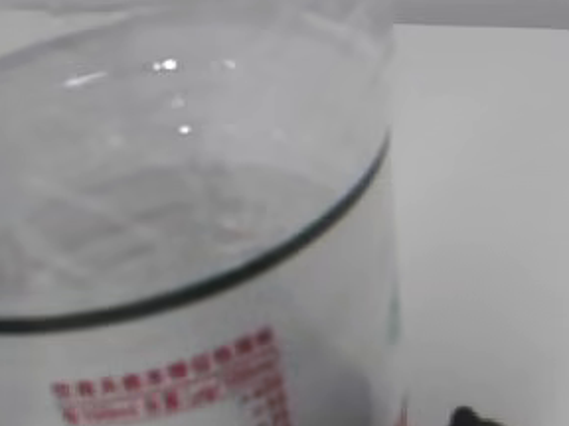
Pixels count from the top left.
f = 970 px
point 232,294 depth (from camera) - 8.9 cm
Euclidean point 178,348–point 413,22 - 35.7 cm
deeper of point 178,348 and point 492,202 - point 492,202
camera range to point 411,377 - 24.6 cm
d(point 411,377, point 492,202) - 7.9 cm
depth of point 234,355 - 9.3 cm
